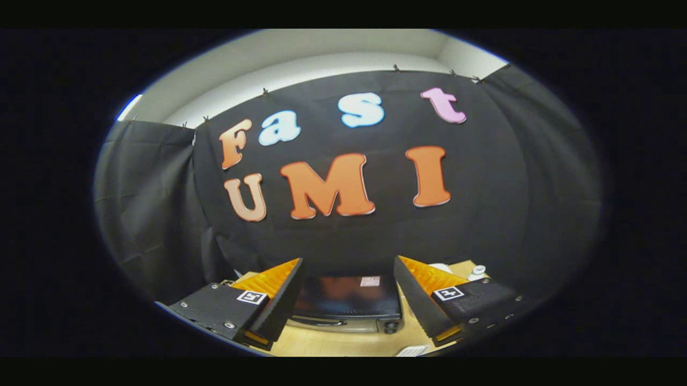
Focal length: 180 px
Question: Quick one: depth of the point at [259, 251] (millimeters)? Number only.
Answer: 750

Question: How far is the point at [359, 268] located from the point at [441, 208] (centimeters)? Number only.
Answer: 41.2

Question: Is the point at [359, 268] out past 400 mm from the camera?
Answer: yes

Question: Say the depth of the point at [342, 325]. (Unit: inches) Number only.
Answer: 13.1

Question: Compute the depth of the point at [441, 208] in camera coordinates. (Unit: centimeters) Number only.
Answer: 57.1

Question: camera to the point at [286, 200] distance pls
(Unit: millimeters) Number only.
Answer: 659

